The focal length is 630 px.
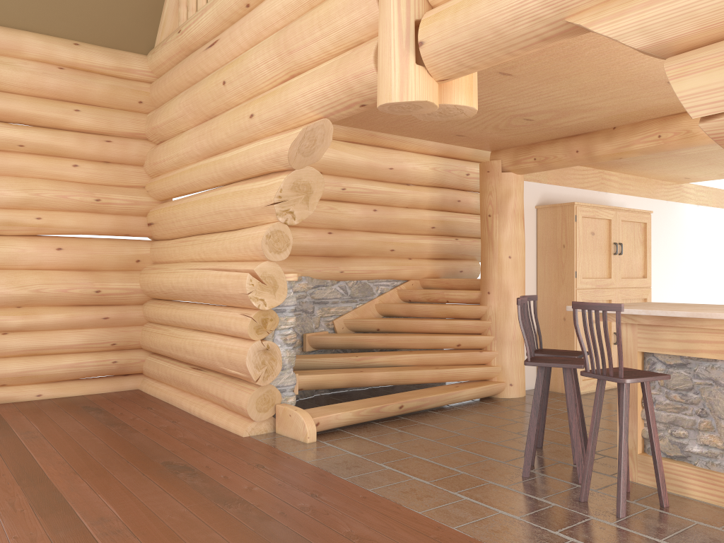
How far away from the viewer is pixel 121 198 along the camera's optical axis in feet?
26.3

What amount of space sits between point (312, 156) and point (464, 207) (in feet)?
14.1

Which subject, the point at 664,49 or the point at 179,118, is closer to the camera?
the point at 664,49

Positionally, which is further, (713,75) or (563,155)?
(563,155)

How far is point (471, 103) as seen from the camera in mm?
4279

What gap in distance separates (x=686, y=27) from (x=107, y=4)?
7.10 m

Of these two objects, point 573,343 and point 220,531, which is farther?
point 573,343

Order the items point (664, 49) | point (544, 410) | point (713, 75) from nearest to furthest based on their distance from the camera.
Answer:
1. point (713, 75)
2. point (664, 49)
3. point (544, 410)

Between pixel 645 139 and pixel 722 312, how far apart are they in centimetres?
275

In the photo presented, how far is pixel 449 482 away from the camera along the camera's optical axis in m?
4.51

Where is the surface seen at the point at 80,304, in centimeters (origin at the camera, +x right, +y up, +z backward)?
(-352, -41, -783)

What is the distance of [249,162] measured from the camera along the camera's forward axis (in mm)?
5844

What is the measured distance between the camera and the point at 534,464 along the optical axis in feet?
16.1

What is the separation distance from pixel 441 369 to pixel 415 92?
3.98 meters

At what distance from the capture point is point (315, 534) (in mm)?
3604

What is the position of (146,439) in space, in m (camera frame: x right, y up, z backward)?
(-1.96, -1.53, -5.70)

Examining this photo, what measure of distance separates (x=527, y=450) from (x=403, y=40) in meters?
3.02

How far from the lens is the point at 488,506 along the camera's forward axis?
4044 millimetres

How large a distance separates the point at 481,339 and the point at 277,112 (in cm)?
387

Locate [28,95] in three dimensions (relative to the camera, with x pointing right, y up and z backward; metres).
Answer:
(-3.98, 2.11, -7.49)

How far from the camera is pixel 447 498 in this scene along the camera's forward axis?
4185 millimetres

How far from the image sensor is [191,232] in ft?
24.0

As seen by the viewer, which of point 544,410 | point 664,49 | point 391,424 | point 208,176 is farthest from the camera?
point 208,176
